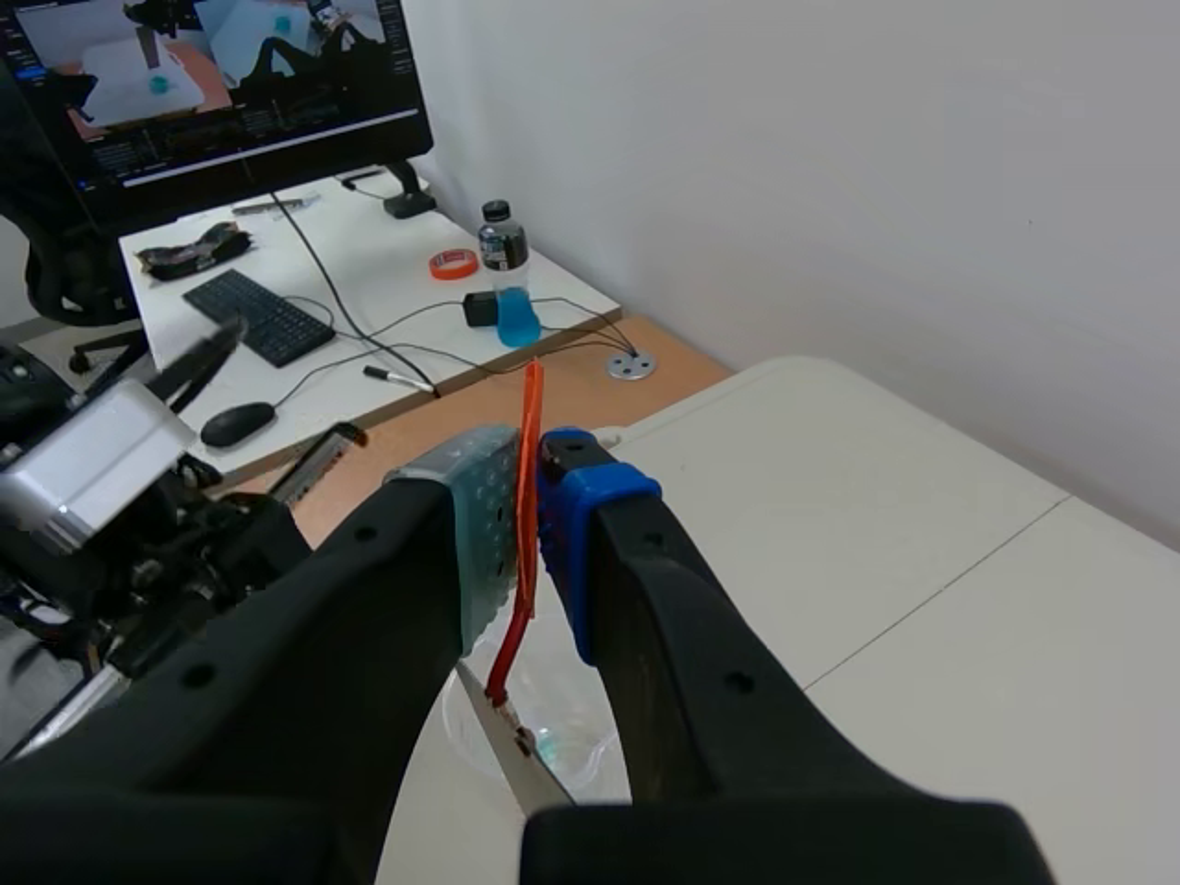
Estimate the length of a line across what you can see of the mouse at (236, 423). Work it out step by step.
Physical size ≈ 11.0 cm
Edges: (202, 441), (274, 405)
Size in the image = √((274 − 202)² + (441 − 405)²) = 80 px
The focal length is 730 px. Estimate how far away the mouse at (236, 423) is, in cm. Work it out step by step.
Distance from the camera = focal length × physical size ÷ size in the image = 730 × 11.0 ÷ 80 = 100.4 cm
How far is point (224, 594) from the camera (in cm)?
26.9
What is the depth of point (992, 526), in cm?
50.6
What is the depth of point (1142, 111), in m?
0.49
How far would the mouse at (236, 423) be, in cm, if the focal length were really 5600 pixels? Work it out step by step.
Distance from the camera = focal length × physical size ÷ size in the image = 5600 × 11.0 ÷ 80 = 770.0 cm
